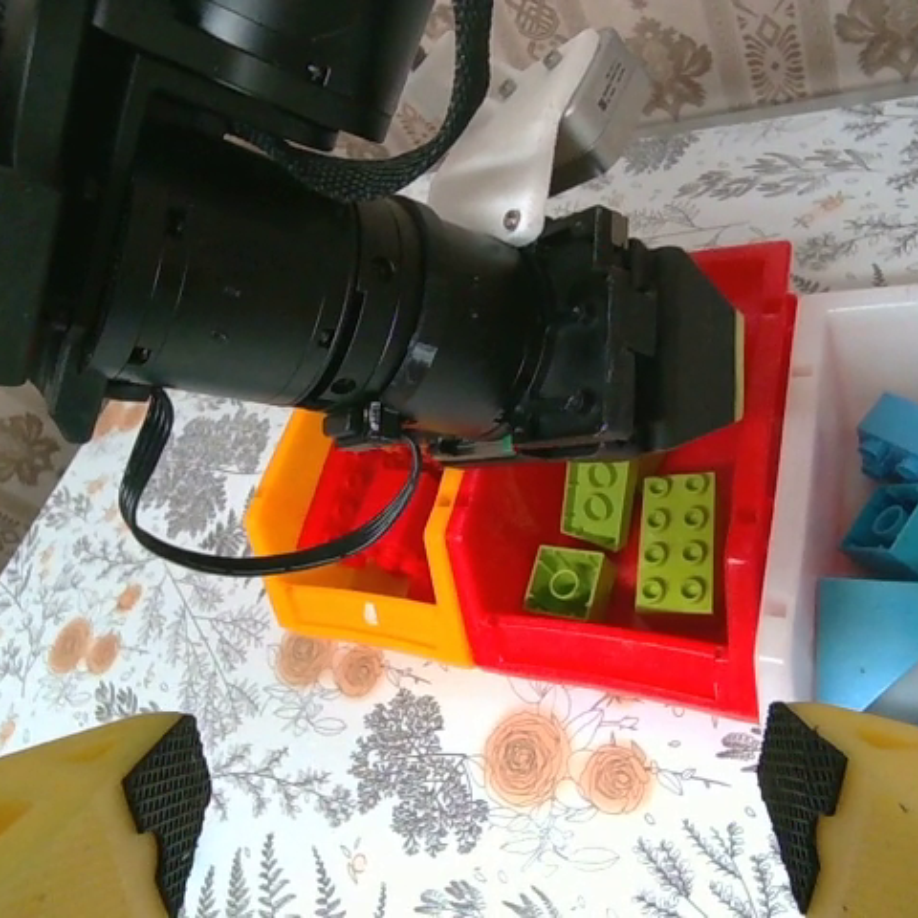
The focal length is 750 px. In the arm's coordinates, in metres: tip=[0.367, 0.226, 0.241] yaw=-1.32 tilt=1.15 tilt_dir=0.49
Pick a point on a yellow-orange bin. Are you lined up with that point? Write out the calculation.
Yellow-orange bin: at (343, 603)
Where the gripper would land if lowered straight down: (791, 910)
Gap right in the picture ~ -0.167 m
Gap up in the picture ~ 0.137 m
Picture right, in the arm's axes = (cos(yaw), sin(yaw)) = (cos(-1.32), sin(-1.32)) = (0.248, -0.969)
Picture up, in the arm's axes = (-sin(yaw), cos(yaw)) = (0.969, 0.248)
Move = gap right * picture right + gap up * picture up = -0.167 * (0.248, -0.969) + 0.137 * (0.969, 0.248) = (0.091, 0.196) m
Target = tip + move = (0.367, 0.226) + (0.091, 0.196) = (0.458, 0.422) m
Distance to move = sqrt(0.091**2 + 0.196**2) = 0.216 m
Lined up (within 0.02 m)? 0.216 >= 0.02, so no
